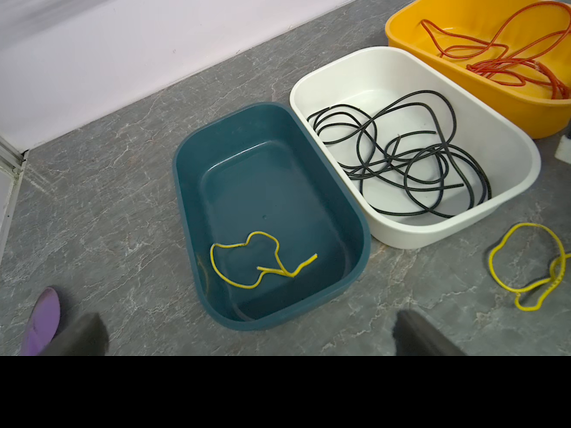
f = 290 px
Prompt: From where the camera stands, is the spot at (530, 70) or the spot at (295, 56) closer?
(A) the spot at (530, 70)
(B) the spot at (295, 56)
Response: A

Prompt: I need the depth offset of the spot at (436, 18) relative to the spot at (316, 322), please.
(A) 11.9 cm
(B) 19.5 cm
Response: B

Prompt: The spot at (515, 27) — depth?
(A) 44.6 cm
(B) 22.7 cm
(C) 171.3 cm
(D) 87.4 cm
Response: A

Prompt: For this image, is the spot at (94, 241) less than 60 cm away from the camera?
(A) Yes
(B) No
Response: A

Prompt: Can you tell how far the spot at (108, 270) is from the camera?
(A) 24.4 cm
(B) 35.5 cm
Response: B

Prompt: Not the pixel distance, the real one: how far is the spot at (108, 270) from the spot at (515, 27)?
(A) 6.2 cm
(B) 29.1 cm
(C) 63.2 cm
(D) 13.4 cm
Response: C

